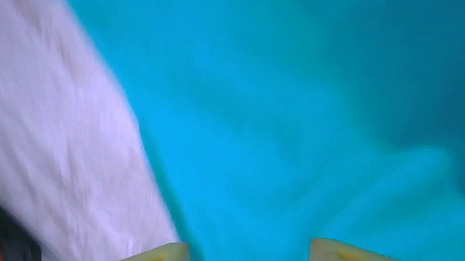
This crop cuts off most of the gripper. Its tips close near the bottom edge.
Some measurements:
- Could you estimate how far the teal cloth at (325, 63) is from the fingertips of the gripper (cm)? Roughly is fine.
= 8
